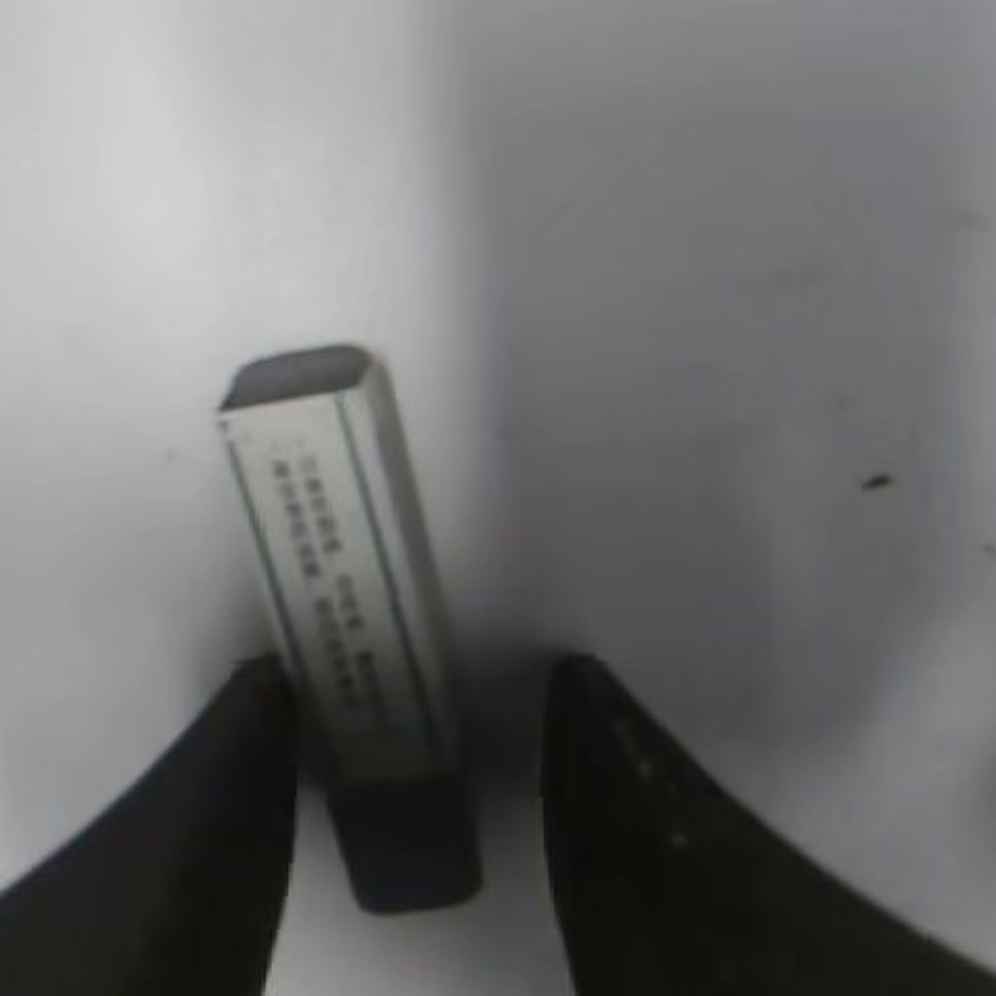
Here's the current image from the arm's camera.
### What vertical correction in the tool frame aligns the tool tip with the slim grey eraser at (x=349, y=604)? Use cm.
The TCP, moving up or down in the tool frame to center on the slim grey eraser at (x=349, y=604), needs to go 2.0 centimetres up.

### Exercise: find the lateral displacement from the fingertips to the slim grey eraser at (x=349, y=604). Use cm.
The side offset from the fingertips to the slim grey eraser at (x=349, y=604) works out to 0.7 centimetres left.

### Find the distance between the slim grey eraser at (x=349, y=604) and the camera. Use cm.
Relative to the camera, the slim grey eraser at (x=349, y=604) sits at a depth of 10.7 centimetres.

